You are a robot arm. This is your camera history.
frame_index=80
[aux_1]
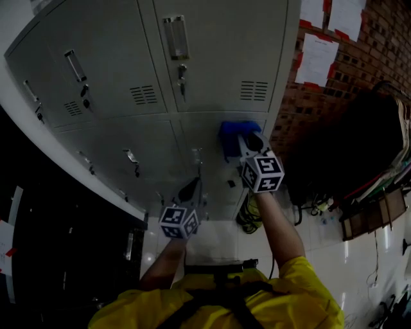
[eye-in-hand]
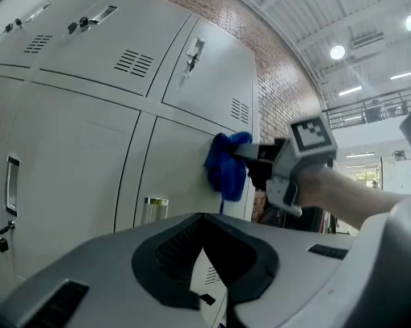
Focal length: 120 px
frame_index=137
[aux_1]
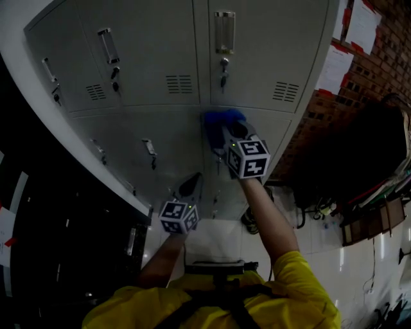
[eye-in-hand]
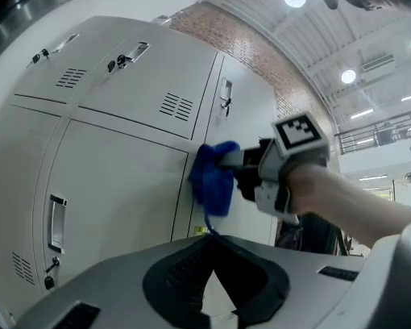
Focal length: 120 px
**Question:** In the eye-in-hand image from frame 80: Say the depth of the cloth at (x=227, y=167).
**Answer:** 9.2 inches

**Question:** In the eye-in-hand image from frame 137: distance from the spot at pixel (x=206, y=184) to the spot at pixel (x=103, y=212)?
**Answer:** 7.3 inches

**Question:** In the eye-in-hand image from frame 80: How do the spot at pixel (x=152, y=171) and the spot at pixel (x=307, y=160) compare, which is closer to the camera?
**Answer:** The spot at pixel (x=307, y=160)

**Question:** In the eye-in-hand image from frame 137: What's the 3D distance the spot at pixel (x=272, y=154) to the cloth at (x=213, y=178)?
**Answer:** 4.2 inches

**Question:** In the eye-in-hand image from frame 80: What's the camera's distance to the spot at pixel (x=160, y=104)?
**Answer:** 8.1 inches

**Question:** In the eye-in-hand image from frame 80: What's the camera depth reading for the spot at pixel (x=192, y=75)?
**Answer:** 9.5 inches

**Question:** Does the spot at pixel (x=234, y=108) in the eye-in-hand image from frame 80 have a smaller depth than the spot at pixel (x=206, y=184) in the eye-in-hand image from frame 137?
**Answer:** No

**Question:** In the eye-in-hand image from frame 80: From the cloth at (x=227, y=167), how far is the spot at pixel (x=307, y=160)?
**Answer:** 5.3 inches

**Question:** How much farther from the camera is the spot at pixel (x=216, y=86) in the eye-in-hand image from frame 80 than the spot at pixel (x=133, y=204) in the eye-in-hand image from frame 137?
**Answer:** 3.3 inches

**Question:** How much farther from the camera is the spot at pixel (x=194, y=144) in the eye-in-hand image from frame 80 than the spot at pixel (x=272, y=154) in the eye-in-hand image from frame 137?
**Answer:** 3.5 inches

